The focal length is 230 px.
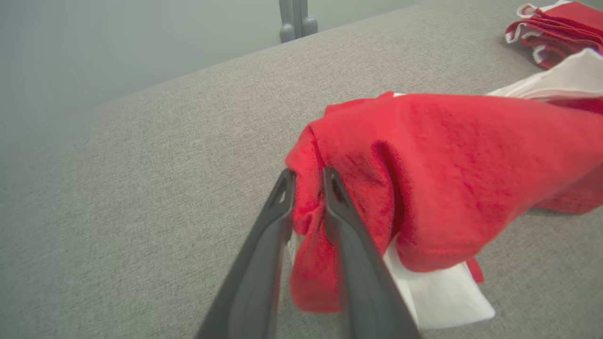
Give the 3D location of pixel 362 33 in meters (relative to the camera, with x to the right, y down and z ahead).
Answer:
(0.088, -0.185, 0.329)

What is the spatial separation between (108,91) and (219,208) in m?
0.551

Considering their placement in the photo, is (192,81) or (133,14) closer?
(192,81)

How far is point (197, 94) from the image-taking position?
0.899 ft

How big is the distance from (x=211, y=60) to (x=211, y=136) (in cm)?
43.4

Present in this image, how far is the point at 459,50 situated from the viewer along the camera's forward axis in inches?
11.06

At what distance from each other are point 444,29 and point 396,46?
85 millimetres

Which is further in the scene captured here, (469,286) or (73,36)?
(73,36)

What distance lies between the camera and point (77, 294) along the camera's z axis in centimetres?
16.0

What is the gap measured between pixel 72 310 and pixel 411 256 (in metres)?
0.230

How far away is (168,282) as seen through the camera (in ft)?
0.530

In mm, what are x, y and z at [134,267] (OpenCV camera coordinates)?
(-124, 80, 168)

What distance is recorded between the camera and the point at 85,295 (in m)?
0.160

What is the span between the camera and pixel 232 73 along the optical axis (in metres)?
0.297

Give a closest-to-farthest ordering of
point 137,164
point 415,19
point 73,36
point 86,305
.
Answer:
point 86,305, point 137,164, point 415,19, point 73,36

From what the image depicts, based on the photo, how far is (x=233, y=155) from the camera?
0.215 meters

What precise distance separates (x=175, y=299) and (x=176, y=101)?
210 millimetres

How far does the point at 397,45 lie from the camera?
297 mm

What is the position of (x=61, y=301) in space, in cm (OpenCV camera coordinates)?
(-17.7, 10.4, 15.9)

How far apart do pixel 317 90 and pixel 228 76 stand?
0.397 ft

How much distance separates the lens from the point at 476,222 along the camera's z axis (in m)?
0.097

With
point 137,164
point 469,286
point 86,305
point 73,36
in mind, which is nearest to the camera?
point 469,286

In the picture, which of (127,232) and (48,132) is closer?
(127,232)
